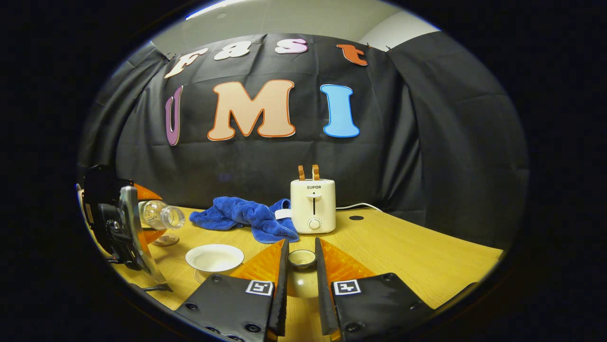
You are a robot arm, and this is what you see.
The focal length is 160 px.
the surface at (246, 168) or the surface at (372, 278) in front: the surface at (372, 278)
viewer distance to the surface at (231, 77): 553 millimeters
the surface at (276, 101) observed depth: 603 millimeters
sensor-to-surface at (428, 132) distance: 504 millimeters
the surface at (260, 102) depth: 590 millimeters
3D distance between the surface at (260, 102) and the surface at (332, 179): 503 millimeters
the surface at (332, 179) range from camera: 653 millimeters
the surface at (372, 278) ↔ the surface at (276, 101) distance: 713 millimeters
